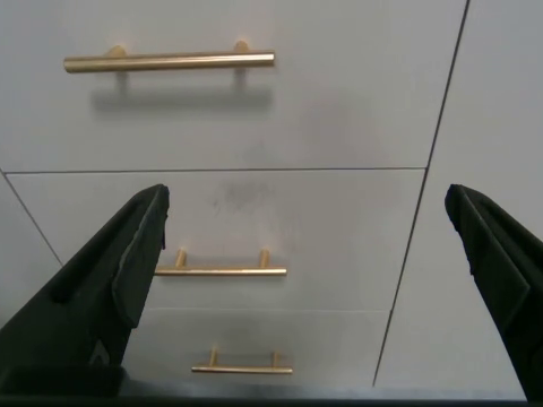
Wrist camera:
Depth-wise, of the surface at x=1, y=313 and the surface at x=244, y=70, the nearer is the surface at x=244, y=70.
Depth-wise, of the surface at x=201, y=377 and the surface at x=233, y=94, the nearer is the surface at x=233, y=94.
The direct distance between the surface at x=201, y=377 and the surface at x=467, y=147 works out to 586 mm.
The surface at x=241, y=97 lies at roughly 290 mm from the camera.
